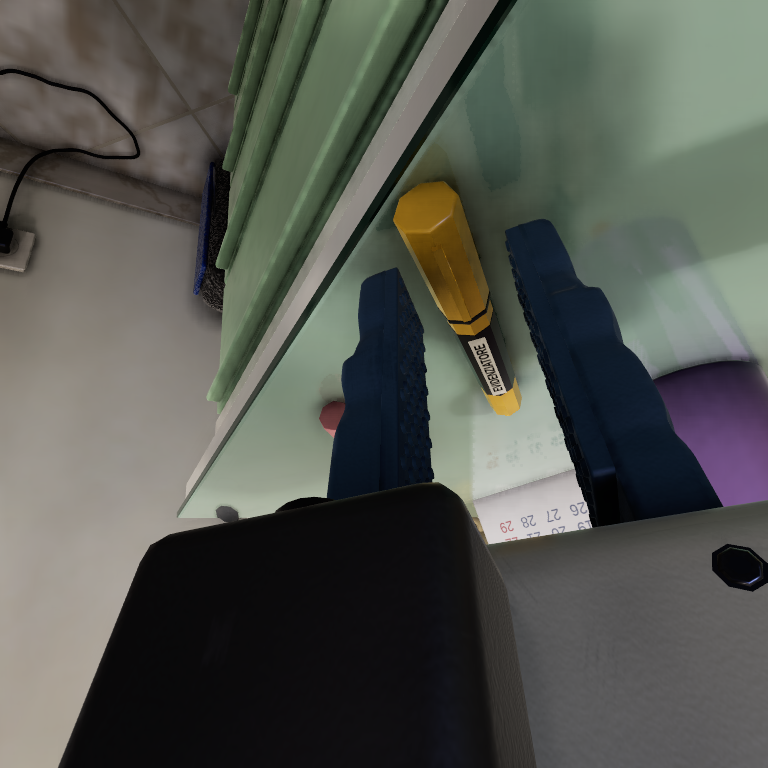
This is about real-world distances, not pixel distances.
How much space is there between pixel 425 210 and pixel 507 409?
5.14 inches

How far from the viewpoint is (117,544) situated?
26.97 inches

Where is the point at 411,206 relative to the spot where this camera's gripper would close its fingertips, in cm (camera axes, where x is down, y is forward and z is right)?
(-2.0, -1.6, -0.1)

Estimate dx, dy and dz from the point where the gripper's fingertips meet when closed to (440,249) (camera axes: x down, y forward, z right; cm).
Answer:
(-0.8, -1.7, 0.6)

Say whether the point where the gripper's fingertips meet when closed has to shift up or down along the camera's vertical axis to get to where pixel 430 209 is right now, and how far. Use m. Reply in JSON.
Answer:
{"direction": "up", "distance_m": 0.018}

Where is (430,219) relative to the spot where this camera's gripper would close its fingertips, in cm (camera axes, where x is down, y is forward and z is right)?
(-1.5, -2.0, 0.3)

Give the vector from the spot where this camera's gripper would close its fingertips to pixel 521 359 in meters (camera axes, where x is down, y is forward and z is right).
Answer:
(0.014, 0.079, 0.055)

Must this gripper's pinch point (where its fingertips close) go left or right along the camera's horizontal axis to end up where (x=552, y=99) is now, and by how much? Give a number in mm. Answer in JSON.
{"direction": "right", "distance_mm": 29}

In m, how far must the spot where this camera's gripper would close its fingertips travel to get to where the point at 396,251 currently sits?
0.017

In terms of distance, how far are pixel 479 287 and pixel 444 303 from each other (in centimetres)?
1.1

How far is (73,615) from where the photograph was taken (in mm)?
626

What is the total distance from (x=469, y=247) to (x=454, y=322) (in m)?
0.031

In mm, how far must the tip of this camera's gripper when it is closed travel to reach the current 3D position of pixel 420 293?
28

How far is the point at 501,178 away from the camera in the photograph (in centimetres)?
12.1

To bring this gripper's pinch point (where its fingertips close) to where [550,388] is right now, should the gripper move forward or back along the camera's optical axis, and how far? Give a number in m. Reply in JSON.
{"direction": "back", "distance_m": 0.041}

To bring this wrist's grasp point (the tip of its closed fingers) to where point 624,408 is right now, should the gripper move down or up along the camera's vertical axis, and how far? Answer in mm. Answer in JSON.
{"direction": "down", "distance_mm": 29}

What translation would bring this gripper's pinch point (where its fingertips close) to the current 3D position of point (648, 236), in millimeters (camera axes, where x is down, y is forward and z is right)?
(-21, 13, 75)

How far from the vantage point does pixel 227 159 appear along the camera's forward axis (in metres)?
0.578

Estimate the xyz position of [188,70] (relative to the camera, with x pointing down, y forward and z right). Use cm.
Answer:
(-54.2, 80.7, -33.8)

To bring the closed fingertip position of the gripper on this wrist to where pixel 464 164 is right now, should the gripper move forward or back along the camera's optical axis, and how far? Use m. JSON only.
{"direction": "back", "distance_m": 0.018}
